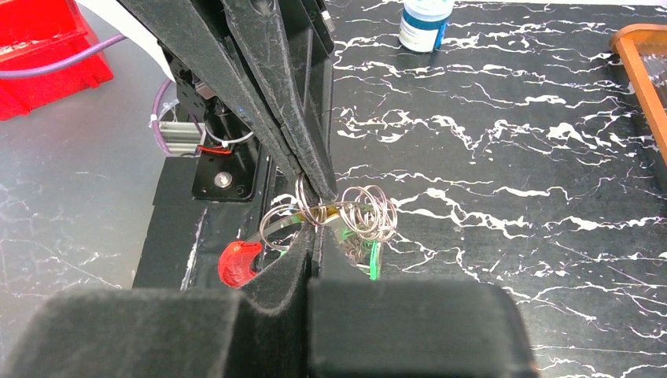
Let me know the depth of pixel <143, 287>.
Roughly 13.2in from the viewpoint.

Report the depth value at pixel <595, 231>.
It's 14.3in away.

Give the depth of pixel <32, 302> relative to the camera.
Maybe 13.0in.

How much distance separates the camera from pixel <301, 243>?
I'd say 4.6in.

From the camera's point of view, is pixel <609, 278> or pixel <192, 146> farther away?
Probably pixel <192, 146>.

In this picture, how far from the camera is pixel <445, 139>?
Somewhere near 16.5in.

